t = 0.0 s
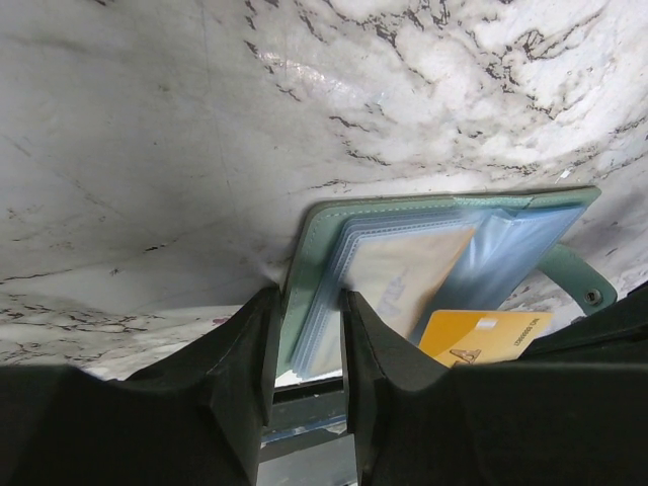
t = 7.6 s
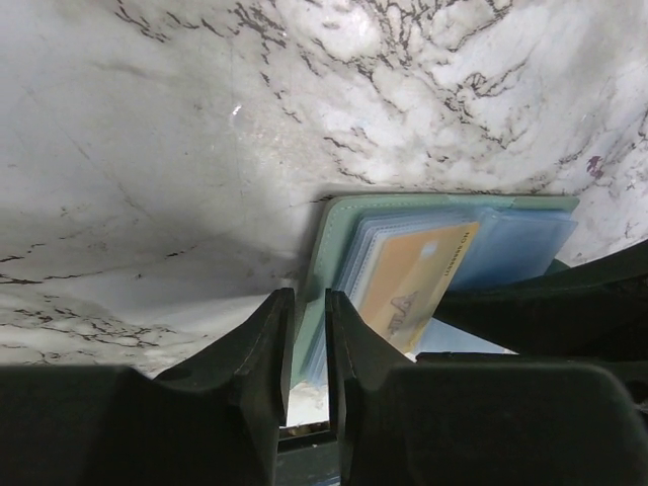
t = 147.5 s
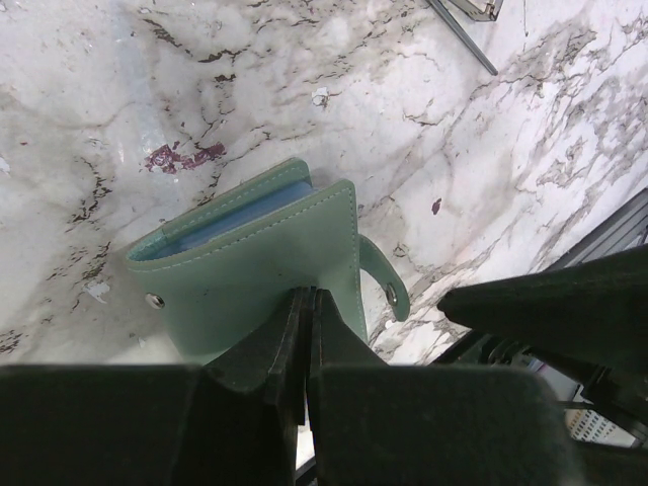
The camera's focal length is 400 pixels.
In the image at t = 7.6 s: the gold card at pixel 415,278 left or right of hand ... Right
